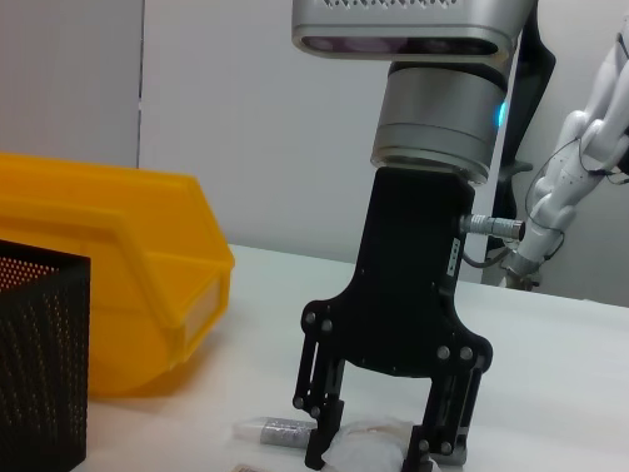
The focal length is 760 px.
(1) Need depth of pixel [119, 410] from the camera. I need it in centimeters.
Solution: Roughly 45.3 cm.
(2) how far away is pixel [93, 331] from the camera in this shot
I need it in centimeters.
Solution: It's about 44.9 cm away.
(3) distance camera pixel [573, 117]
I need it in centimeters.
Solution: I'd say 213.3 cm.
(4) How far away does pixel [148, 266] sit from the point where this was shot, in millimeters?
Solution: 432 mm from the camera.
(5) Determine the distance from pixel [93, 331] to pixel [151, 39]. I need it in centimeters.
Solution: approx 47.8 cm
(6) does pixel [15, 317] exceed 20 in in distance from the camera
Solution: No
